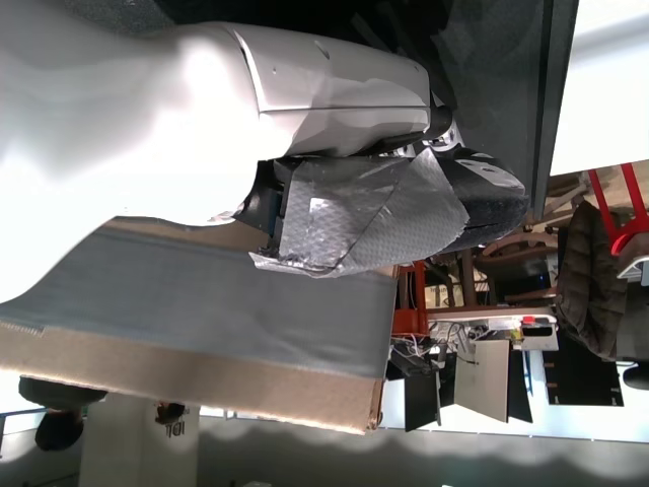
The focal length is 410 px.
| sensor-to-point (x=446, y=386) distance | 2.40 m |
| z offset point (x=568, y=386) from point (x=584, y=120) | 3.89 m |
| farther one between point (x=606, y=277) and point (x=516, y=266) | point (x=516, y=266) |
